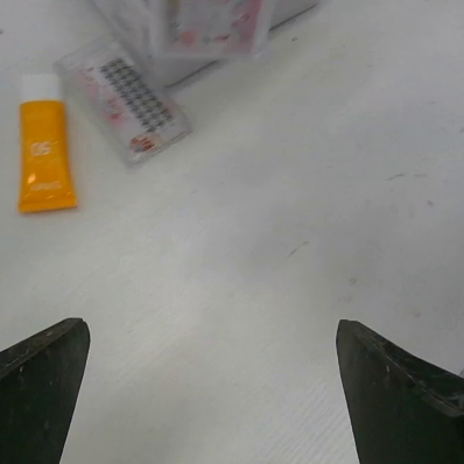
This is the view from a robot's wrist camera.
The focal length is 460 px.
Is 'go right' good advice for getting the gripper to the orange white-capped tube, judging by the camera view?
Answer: no
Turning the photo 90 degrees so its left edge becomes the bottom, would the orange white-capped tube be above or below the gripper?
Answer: below
